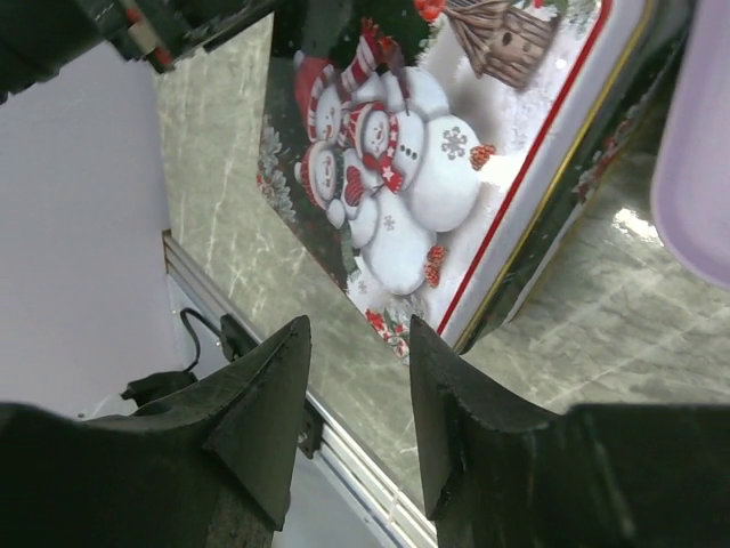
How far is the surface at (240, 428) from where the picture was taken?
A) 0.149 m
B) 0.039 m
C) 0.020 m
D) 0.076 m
D
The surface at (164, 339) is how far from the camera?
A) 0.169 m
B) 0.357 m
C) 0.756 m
C
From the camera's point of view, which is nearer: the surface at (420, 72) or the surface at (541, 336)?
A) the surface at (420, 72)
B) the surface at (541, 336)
A
